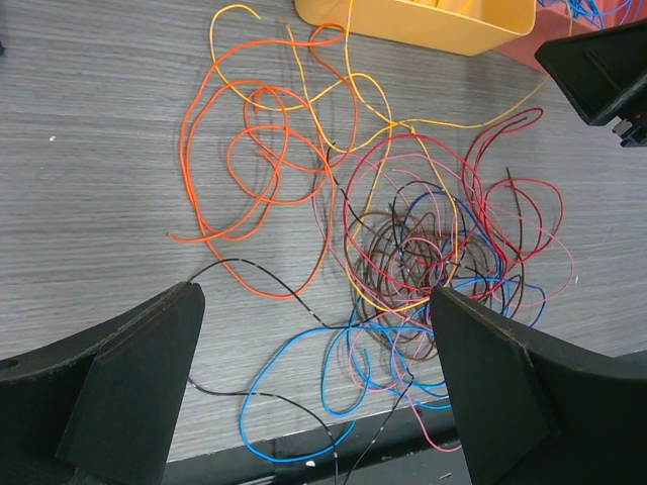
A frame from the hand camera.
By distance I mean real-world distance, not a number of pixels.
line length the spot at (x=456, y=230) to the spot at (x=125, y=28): 28.9 cm.
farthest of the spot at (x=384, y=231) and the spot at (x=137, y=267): The spot at (x=384, y=231).
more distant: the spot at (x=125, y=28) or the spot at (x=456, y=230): The spot at (x=456, y=230).
